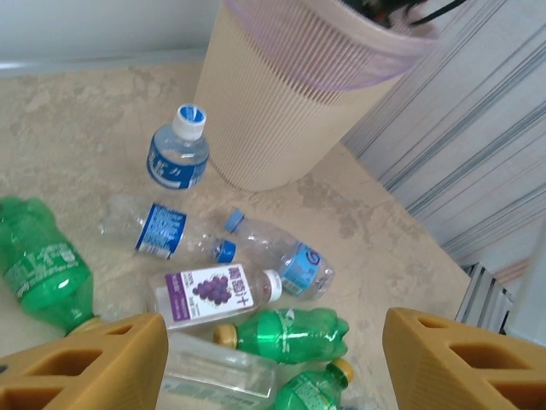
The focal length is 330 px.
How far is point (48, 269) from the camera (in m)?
0.287
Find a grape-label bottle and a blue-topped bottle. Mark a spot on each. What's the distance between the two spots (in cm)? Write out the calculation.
Grape-label bottle: pixel (190, 298), depth ≈ 35.1 cm
Blue-topped bottle: pixel (179, 147), depth ≈ 34.6 cm
Difference in the image plane ≈ 15.9 cm
Depth difference = 35.1 - 34.6 = 0.5 cm
Straight-line distance = √(difference in the image plane² + depth difference²) = √(15.9² + 0.5²) = 15.9 cm
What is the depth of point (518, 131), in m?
0.601
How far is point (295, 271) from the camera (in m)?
0.427
